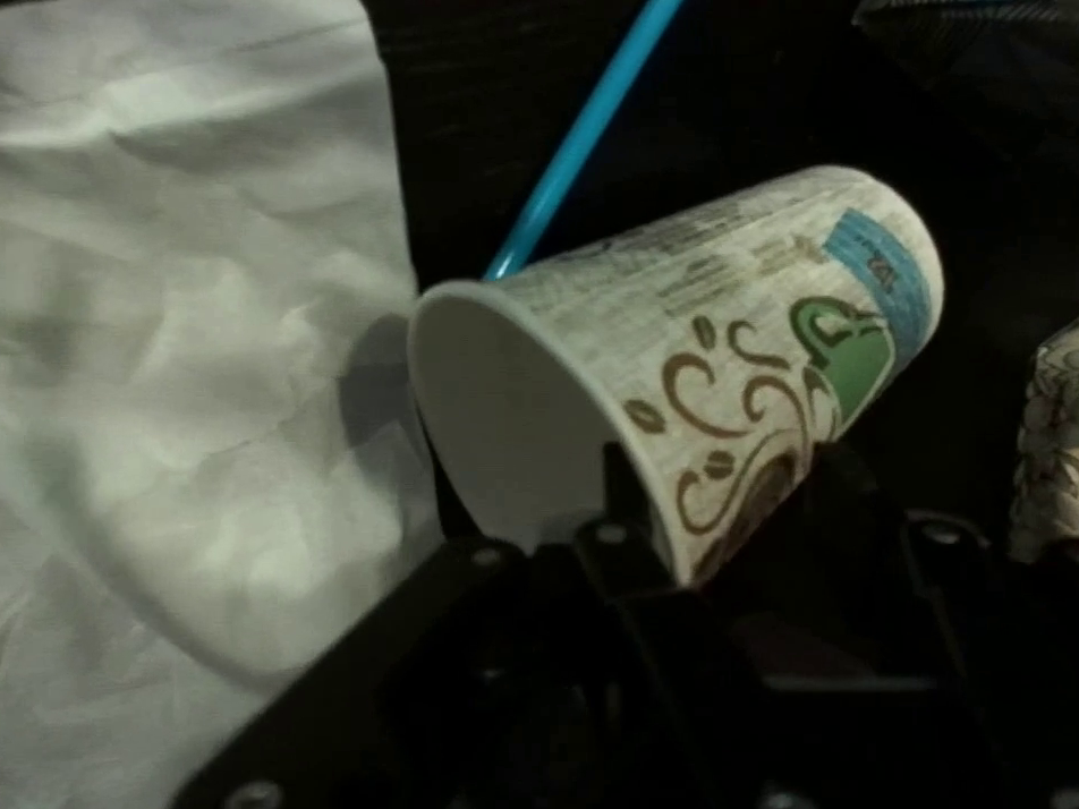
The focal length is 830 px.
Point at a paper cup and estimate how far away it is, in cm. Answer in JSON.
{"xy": [701, 341], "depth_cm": 15.5}
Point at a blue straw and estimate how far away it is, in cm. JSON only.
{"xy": [535, 216], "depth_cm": 19.8}
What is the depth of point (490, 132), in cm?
19.0
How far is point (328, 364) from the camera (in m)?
0.185
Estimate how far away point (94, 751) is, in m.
0.193
